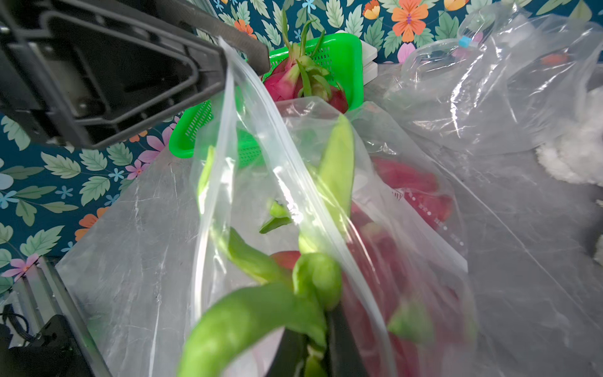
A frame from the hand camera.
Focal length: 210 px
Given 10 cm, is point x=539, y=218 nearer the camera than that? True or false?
false

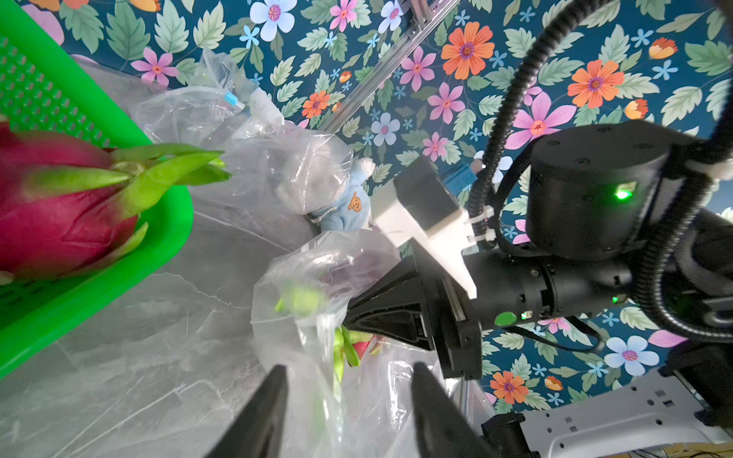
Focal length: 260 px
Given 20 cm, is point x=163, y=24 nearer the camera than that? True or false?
false

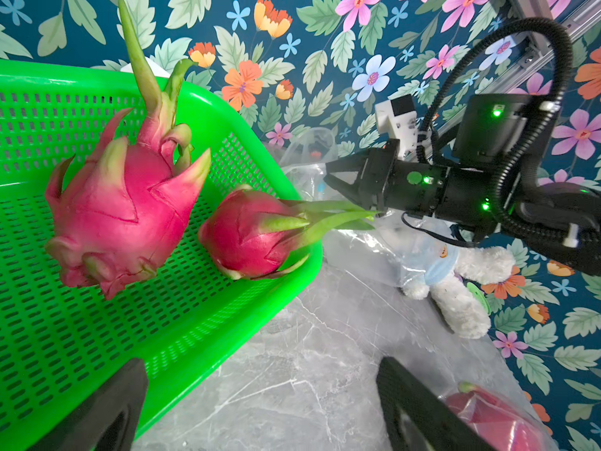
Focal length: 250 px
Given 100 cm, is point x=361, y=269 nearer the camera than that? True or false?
true

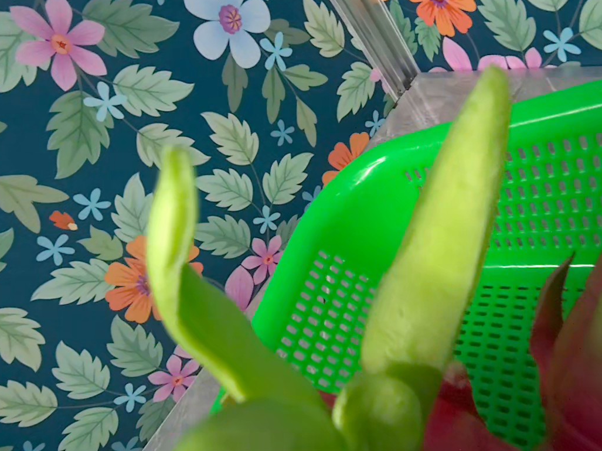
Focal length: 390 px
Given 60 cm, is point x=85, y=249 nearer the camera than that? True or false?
true

